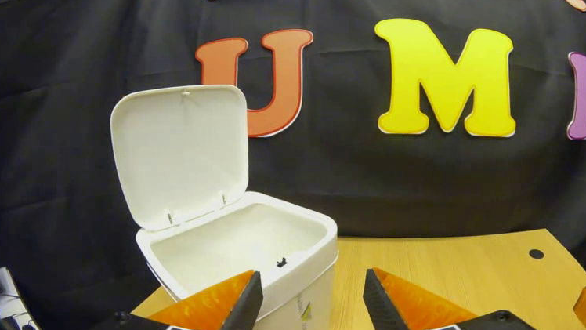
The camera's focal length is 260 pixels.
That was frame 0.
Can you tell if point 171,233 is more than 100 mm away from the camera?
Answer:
yes
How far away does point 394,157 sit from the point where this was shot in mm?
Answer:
about 507 mm
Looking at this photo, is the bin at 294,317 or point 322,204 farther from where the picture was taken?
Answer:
point 322,204
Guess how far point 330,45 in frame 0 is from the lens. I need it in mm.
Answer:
about 492 mm
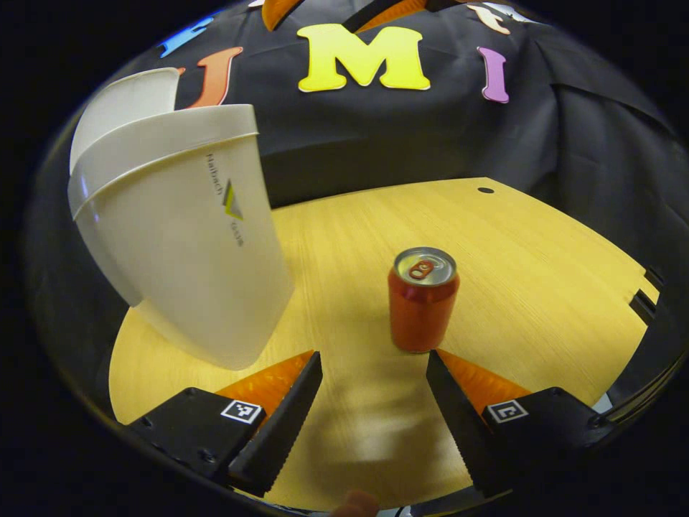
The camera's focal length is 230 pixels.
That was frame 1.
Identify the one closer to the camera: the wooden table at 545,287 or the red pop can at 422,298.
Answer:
the red pop can
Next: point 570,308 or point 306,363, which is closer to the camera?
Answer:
point 306,363
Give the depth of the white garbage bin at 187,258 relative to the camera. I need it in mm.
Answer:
about 153 mm
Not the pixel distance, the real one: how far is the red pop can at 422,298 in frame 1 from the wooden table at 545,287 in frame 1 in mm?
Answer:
about 243 mm
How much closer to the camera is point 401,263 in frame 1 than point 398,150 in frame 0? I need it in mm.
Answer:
325 mm
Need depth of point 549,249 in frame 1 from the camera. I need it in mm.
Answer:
about 295 mm
